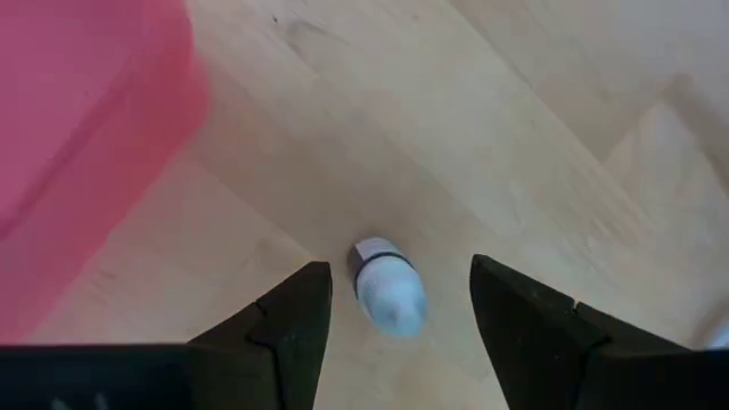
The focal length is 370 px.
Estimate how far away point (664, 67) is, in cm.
13.5
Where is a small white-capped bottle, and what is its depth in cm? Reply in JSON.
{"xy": [387, 288], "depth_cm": 10.7}
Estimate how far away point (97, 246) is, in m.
0.114
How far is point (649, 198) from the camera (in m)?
0.141
